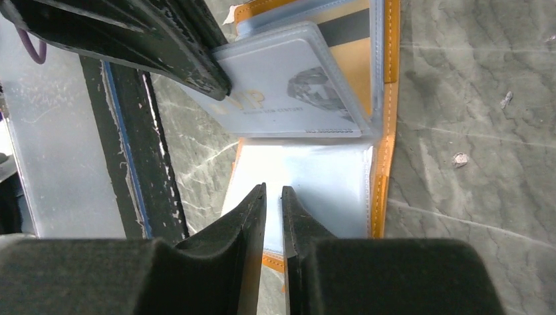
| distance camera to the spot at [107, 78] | 30 centimeters |
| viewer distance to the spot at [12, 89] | 53 centimeters |
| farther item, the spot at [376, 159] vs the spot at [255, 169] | the spot at [255, 169] |
